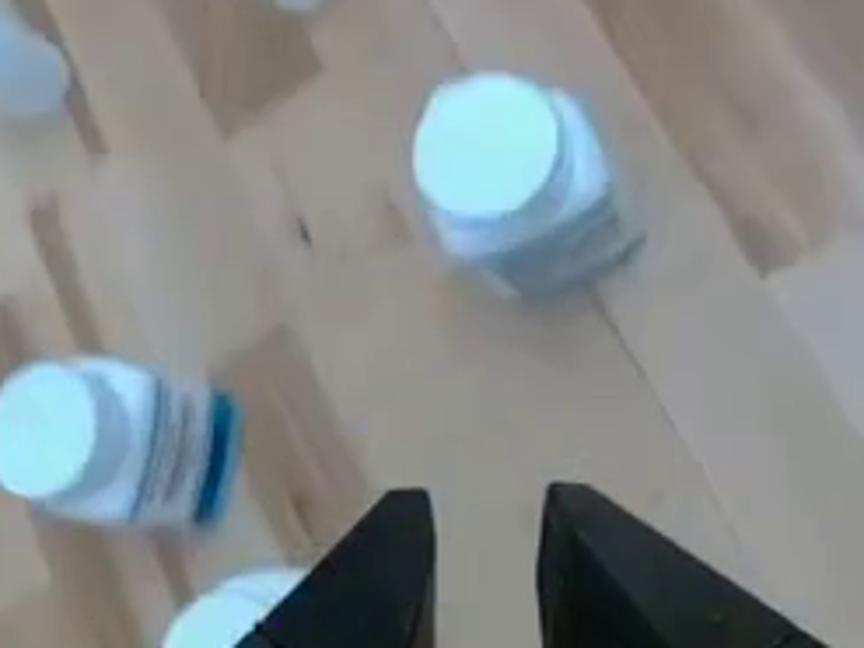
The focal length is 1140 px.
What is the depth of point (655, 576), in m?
0.084
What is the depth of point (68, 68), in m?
0.457
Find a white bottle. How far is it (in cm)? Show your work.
Position in the image: (512, 159)
Edge pixels: (432, 217), (604, 148)
Size in the image = √((604 - 432)² + (217 - 148)²) = 185 px
Real size ≈ 5.0 cm
Depth = focal length × real size / size in the image = 1140 × 5.0 / 185 = 30.8 cm
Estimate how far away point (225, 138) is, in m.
0.421
